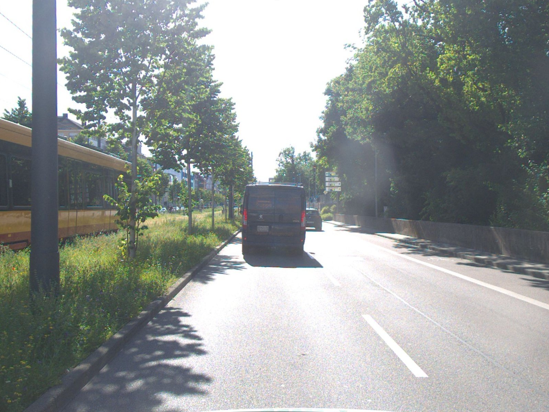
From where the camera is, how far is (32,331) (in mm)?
5108

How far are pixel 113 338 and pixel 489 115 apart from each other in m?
22.9

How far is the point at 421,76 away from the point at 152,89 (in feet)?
46.1

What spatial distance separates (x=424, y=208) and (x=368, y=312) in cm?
1989

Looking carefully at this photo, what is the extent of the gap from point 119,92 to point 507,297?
9480mm

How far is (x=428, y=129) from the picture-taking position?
29142mm

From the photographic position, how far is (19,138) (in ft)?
45.6

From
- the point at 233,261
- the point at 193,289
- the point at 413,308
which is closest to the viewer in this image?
the point at 413,308

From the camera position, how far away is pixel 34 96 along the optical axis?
7502 millimetres

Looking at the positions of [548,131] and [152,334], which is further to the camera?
[548,131]

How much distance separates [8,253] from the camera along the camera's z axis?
37.3 ft

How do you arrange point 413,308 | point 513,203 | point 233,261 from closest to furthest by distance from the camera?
point 413,308 < point 233,261 < point 513,203

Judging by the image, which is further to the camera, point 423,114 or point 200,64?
point 423,114

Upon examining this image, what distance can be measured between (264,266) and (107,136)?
4865 mm

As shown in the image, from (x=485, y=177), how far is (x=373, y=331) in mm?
16272

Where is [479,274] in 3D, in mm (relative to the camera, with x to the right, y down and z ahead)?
(4901, 1560, 13267)

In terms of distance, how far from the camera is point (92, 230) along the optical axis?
19.8 metres

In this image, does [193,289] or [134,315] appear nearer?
[134,315]

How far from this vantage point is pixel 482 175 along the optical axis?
67.8ft

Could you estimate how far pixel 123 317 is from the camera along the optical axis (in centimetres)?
681

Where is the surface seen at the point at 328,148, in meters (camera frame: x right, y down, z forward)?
(4.55, -4.59, 46.69)

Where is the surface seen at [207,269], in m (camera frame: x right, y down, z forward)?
(-1.60, 1.45, 13.28)

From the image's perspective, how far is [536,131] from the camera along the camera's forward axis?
54.1ft
